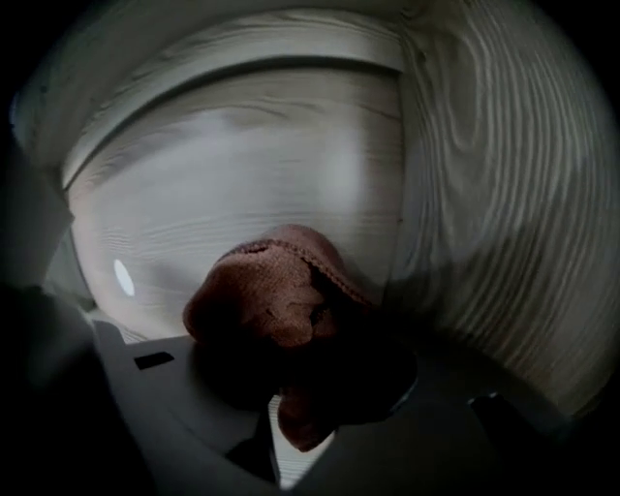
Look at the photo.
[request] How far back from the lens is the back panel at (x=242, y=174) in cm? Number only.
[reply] 7.7
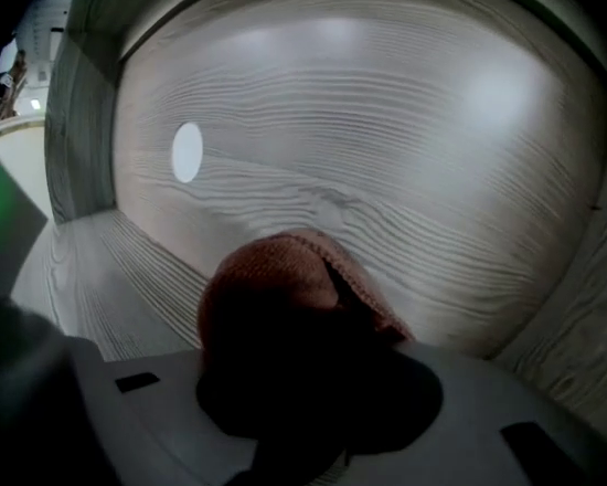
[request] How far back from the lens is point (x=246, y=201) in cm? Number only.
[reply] 10.8
